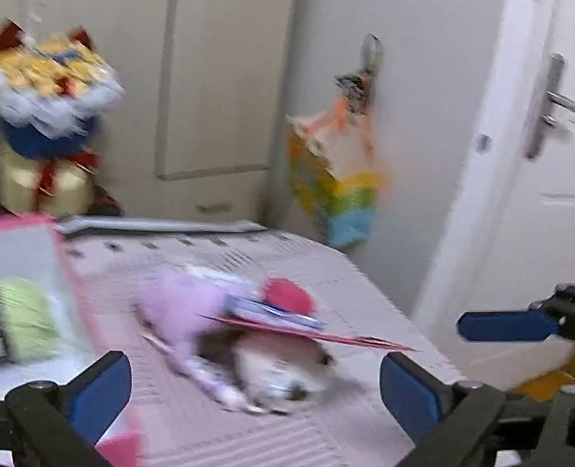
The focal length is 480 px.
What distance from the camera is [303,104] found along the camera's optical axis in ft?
4.15

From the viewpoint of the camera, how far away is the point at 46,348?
15.00 inches

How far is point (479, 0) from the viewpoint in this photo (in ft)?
2.42

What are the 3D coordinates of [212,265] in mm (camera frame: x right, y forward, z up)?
(-101, 635, -43)

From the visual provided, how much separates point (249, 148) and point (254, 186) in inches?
5.07

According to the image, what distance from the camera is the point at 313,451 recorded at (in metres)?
0.40

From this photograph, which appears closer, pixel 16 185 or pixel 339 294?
pixel 339 294

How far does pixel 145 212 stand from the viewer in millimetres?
1249

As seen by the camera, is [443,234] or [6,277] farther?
[443,234]

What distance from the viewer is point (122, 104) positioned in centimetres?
106.6

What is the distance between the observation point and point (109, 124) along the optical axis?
107.2 centimetres

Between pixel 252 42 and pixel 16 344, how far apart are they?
1029 mm

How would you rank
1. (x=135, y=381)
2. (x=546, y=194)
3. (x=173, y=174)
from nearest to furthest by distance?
(x=135, y=381) → (x=546, y=194) → (x=173, y=174)

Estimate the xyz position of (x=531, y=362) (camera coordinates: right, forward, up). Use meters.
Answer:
(0.818, 1.395, -0.417)

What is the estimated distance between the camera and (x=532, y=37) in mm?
749

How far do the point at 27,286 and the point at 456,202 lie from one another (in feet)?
2.42

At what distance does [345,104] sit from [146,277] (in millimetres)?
605

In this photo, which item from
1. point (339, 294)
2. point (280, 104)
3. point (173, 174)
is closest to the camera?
point (339, 294)

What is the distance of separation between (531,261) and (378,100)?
0.55 meters

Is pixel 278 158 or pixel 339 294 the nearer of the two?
pixel 339 294

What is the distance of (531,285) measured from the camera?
114.8 cm

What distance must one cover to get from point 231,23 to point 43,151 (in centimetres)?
59.8

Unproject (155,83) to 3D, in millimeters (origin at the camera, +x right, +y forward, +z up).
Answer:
(-317, 1088, 369)
